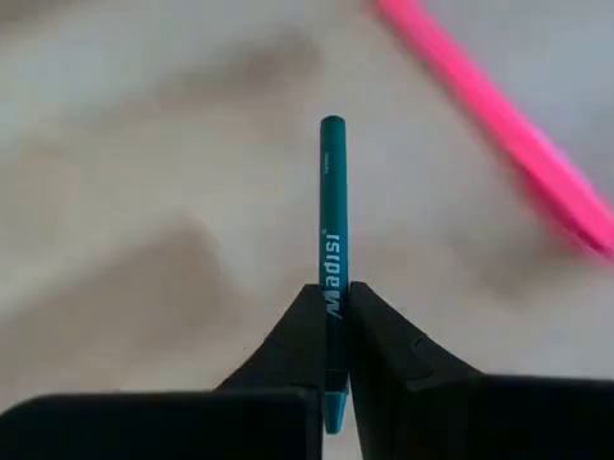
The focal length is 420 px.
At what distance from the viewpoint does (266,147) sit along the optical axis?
0.149 meters

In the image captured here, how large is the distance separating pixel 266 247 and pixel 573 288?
0.111 metres

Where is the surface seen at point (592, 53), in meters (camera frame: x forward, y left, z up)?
(0.152, -0.102, 0.064)

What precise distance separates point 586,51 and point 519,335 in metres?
0.105

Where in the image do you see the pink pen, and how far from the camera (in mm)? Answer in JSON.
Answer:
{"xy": [500, 141], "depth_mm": 150}

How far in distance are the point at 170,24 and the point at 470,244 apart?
13.4 cm

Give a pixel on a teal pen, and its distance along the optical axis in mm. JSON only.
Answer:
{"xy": [331, 219], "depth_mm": 105}

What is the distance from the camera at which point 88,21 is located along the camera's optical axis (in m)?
0.147

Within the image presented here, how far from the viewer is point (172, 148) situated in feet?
0.484

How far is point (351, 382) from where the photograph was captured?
0.086 meters

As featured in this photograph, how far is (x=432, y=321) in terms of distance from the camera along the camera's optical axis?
0.491 feet

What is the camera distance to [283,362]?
64 mm

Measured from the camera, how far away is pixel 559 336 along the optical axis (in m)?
0.150

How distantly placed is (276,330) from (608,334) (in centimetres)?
13.6

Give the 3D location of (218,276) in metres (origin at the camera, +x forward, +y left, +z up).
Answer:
(0.148, 0.032, -0.017)

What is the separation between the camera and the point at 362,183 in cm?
14.9
